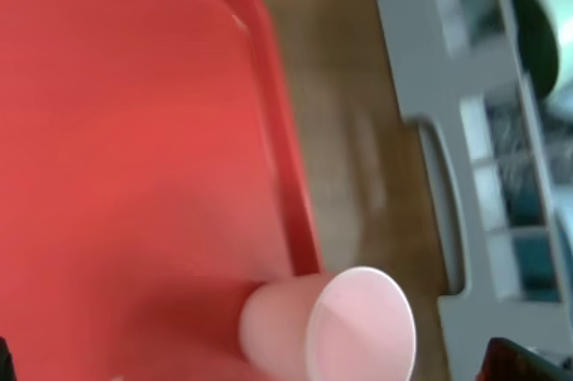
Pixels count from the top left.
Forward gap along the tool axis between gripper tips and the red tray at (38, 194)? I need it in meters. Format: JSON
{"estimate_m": 0.160}
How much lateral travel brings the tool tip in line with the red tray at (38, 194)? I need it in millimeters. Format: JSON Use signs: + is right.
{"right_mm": -113}
